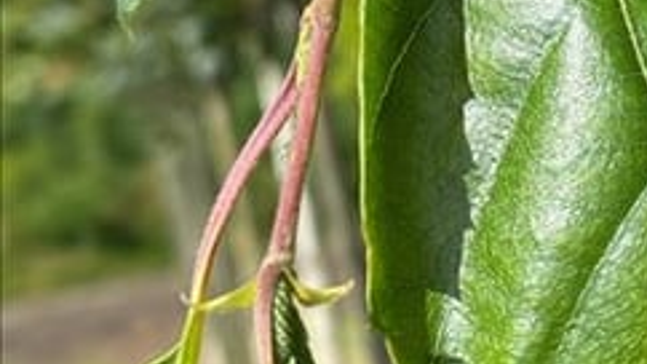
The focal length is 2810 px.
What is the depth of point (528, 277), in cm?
20.4
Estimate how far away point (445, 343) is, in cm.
20.7
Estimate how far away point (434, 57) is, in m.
0.21
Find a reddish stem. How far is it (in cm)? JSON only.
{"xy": [241, 180], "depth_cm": 20.7}
